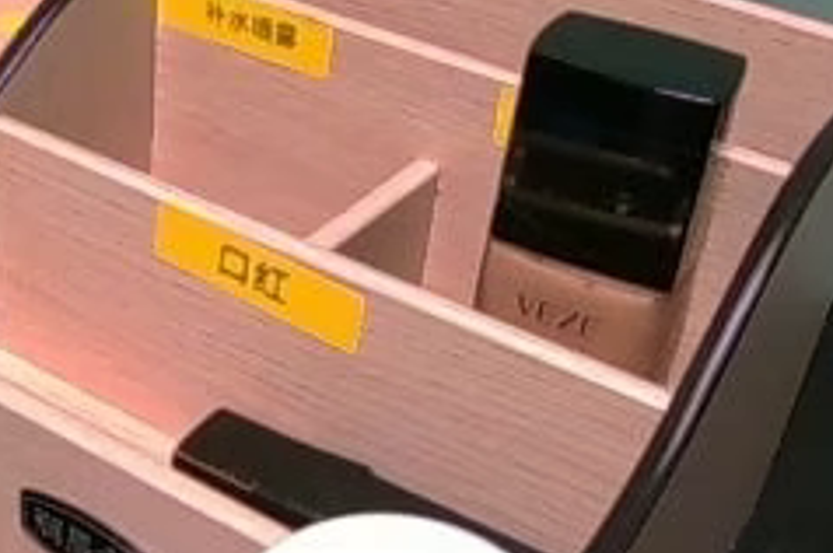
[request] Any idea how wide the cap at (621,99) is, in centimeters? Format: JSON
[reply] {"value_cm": 3.5}
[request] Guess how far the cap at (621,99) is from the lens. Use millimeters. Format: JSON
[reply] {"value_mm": 245}
